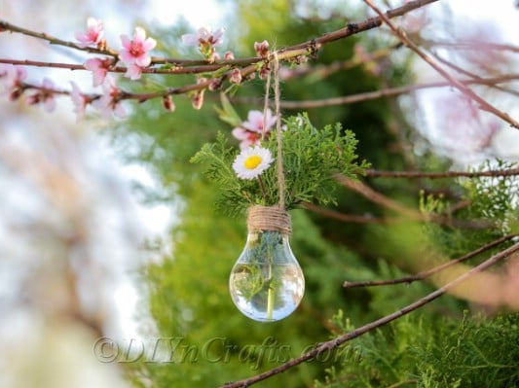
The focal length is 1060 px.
Estimate the camera's range to the brown twig seen at (430, 270).
92.2 centimeters.
Estimate the camera's range to the hanging light bulb vase seen at (267, 267).
83.4 centimeters.
Estimate the camera's range to the evergreen sprig seen at (298, 166).
87.6 centimeters.
Estimate the camera's range to the knotted twine seen at (278, 210).
85.2 centimeters.
Estimate the camera's range to the twine wrapped around bulb seen at (269, 219).
84.7 centimeters.
